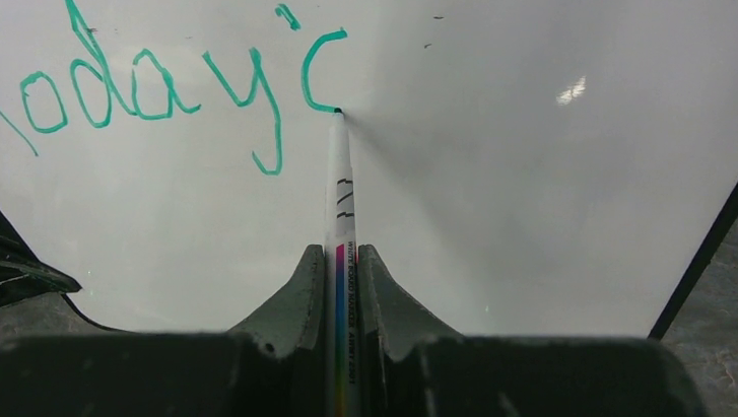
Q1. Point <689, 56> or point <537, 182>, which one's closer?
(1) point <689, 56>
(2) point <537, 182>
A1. (1) point <689, 56>

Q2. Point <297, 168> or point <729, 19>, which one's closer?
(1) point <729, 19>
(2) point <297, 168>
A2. (1) point <729, 19>

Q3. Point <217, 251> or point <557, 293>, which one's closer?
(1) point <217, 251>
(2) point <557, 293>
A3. (2) point <557, 293>

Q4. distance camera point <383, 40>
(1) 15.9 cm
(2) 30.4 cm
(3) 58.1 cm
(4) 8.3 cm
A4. (1) 15.9 cm

